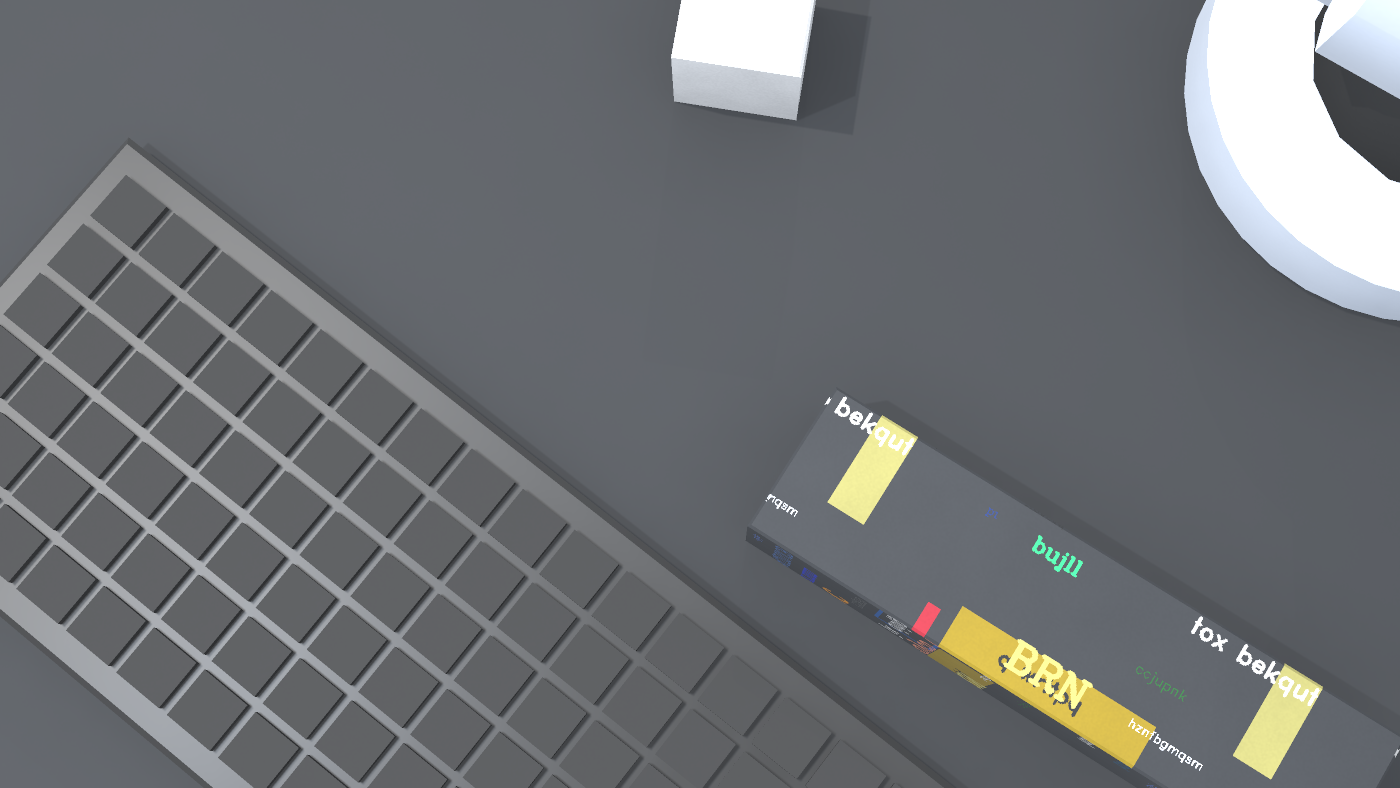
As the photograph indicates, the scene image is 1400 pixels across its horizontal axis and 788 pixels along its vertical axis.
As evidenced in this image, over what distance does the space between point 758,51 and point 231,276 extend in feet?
0.548

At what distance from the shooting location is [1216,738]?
0.502 m

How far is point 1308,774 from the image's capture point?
49.9 centimetres

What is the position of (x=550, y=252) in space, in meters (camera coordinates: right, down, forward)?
(-0.045, -0.043, 0.566)

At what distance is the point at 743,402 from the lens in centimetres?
55.7

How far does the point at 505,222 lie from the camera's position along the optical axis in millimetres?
568

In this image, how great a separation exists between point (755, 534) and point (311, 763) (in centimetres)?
13.9

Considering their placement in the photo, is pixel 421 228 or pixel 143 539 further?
pixel 421 228

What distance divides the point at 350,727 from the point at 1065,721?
0.197 metres

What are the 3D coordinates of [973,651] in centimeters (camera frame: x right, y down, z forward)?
(7.4, 7.0, 50.7)

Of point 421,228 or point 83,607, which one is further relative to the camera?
point 421,228

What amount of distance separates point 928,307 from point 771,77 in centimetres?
8.4

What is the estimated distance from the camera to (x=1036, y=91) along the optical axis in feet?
1.886

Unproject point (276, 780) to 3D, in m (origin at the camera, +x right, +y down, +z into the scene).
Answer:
(-0.118, 0.108, 0.523)

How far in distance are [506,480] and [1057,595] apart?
15.8 cm

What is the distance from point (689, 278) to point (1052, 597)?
0.145m

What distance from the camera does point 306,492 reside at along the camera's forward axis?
21.09 inches

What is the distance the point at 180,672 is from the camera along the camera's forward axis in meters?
0.526

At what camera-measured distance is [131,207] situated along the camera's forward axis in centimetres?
55.3

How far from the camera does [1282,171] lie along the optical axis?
1.748 ft
